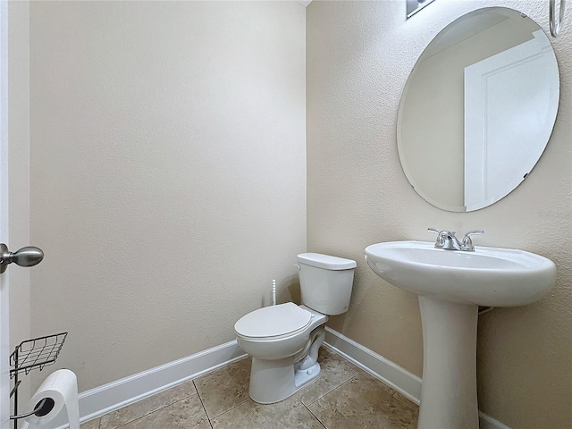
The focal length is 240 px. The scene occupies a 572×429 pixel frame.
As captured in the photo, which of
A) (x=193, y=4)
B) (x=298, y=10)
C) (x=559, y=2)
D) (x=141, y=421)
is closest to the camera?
(x=559, y=2)

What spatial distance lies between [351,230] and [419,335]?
68 cm

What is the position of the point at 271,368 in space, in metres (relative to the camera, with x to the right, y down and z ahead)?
(-0.08, 0.81, 1.27)

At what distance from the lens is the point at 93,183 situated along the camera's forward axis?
1.19 meters

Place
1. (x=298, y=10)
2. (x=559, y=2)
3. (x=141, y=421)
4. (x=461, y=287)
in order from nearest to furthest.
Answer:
(x=461, y=287) < (x=559, y=2) < (x=141, y=421) < (x=298, y=10)

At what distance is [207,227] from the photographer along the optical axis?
1516 millimetres

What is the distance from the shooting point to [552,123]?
0.89 metres

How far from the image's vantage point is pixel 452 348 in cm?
94

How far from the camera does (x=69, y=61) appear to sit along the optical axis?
3.70ft

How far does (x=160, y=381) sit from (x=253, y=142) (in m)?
1.54

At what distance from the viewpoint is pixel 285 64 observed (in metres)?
1.85

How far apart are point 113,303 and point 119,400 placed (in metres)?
0.51

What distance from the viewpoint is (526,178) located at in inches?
37.1

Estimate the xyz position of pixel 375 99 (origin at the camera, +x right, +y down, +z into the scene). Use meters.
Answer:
(0.54, -0.69, 1.46)

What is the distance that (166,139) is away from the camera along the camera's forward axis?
1.38 m

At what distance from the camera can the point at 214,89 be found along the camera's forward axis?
153 centimetres

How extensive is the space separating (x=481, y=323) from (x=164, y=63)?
2049mm

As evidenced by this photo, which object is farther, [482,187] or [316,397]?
[316,397]

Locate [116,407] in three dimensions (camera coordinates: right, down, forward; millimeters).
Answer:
(-862, 980, 1237)

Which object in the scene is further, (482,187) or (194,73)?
(194,73)

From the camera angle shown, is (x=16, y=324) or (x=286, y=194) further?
(x=286, y=194)

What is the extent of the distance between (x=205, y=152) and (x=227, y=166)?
16cm

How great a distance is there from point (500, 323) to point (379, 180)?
0.85 meters
